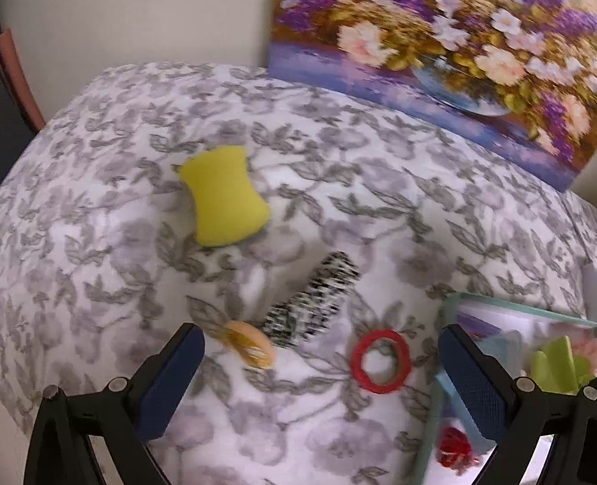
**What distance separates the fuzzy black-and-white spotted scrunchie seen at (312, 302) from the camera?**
8.0 in.

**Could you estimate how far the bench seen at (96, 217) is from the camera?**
11.2 in.

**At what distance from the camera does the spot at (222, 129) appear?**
14.0 in.

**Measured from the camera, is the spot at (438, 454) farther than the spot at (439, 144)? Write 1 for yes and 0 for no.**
0

